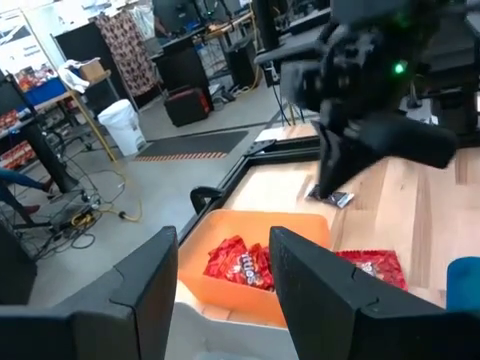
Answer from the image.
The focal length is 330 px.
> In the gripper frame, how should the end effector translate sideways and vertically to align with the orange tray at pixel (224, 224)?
right: 3.4 cm, down: 17.5 cm
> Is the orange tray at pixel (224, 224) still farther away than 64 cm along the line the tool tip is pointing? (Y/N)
N
